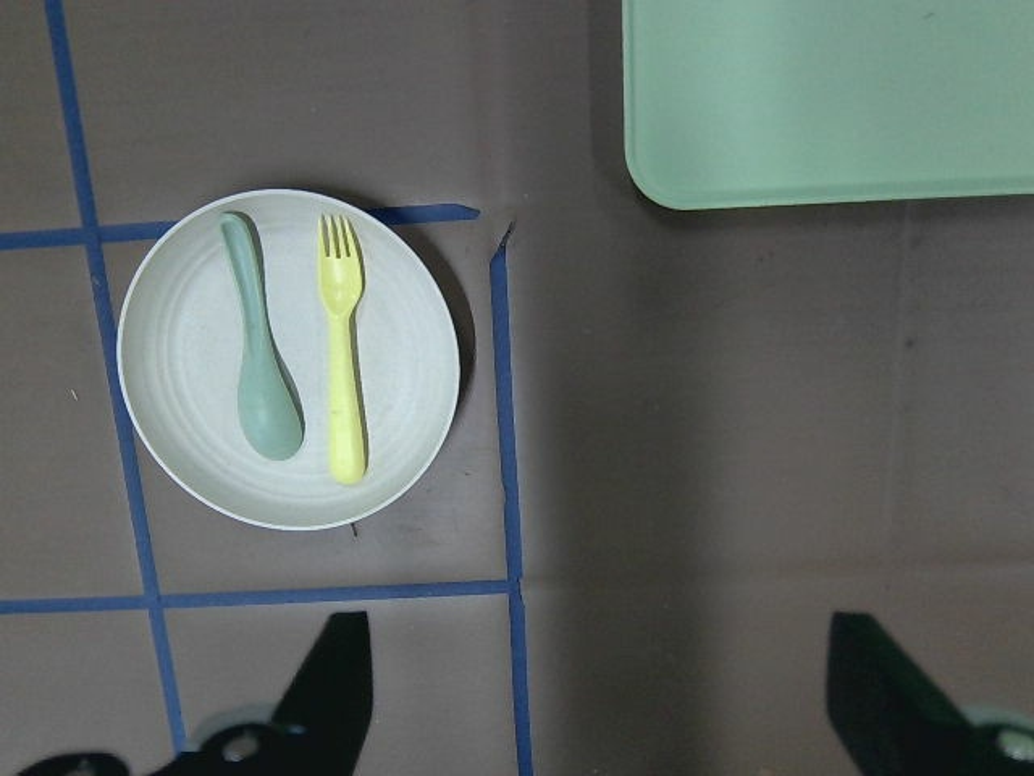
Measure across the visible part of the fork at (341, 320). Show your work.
True span ≈ 15.8 cm
Edges: (341, 215), (343, 482)
Span in pixels = sqrt((343 - 341)^2 + (482 - 215)^2) = 267 px
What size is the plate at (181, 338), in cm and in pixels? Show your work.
True span ≈ 20.4 cm
Edges: (288, 189), (288, 529)
Span in pixels = 529 - 189 = 340 px
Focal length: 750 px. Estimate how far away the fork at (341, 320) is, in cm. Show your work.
Distance from the camera = focal length * true span / span in pixels = 750 * 15.8 / 267 = 44.4 cm
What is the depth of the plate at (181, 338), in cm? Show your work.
Distance from the camera = focal length * true span / span in pixels = 750 * 20.4 / 340 = 45.0 cm
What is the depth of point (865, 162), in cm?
42.9
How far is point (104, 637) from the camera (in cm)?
48.8
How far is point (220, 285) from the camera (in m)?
0.443
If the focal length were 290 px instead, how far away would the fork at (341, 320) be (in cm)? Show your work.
Distance from the camera = focal length * true span / span in pixels = 290 * 15.8 / 267 = 17.2 cm
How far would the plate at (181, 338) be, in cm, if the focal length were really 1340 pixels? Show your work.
Distance from the camera = focal length * true span / span in pixels = 1340 * 20.4 / 340 = 80.4 cm
